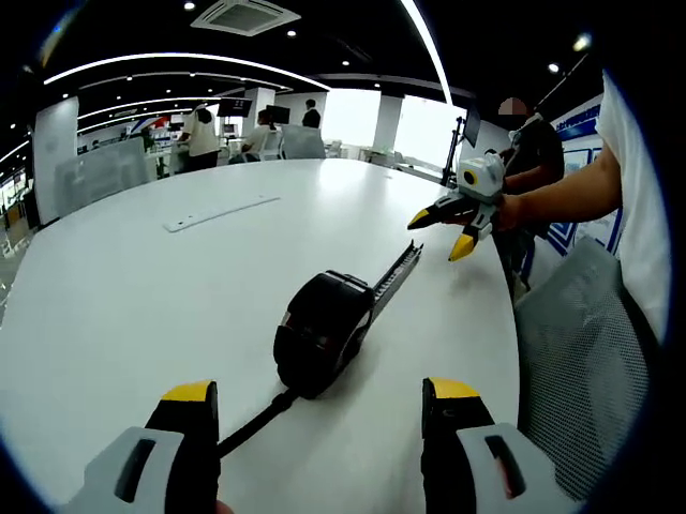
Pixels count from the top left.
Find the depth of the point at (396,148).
494cm.
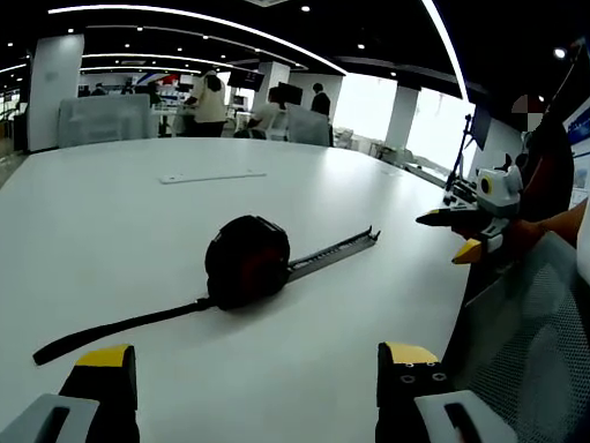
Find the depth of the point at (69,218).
27cm.
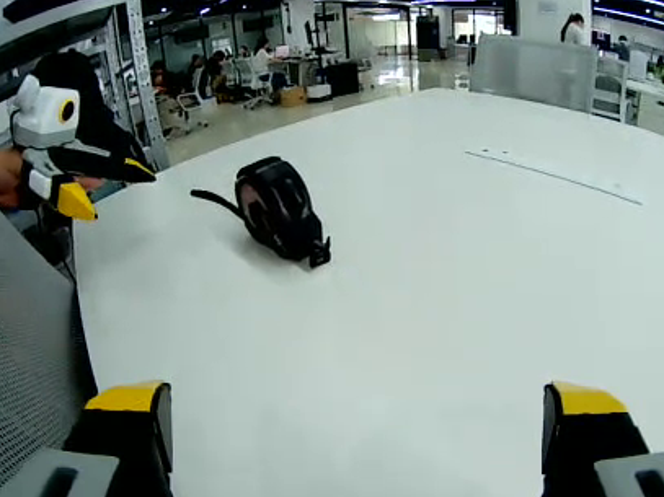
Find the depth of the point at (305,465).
16cm.
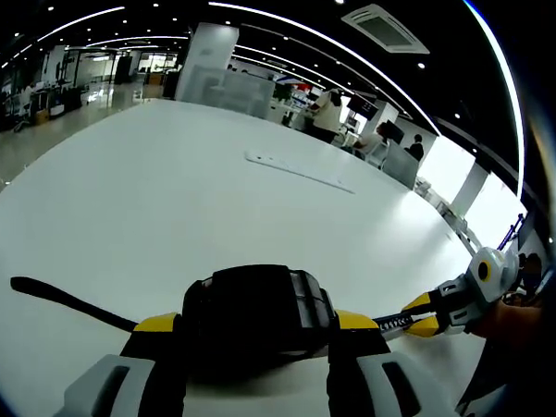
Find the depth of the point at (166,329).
7cm.
